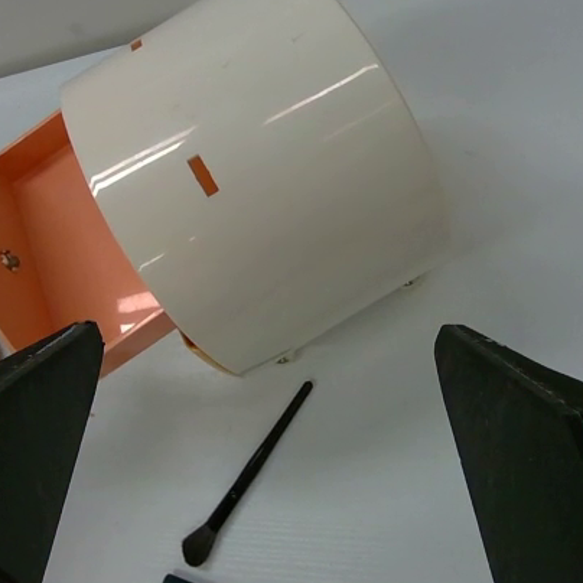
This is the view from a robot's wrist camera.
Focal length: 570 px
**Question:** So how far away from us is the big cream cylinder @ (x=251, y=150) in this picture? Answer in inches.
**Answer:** Looks like 11.5 inches.

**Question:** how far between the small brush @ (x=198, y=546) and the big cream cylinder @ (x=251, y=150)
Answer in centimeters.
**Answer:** Somewhere around 32.8 centimeters.

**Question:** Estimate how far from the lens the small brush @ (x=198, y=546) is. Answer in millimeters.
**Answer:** I'd estimate 449 millimeters.

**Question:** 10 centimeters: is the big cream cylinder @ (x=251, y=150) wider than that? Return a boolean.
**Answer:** true

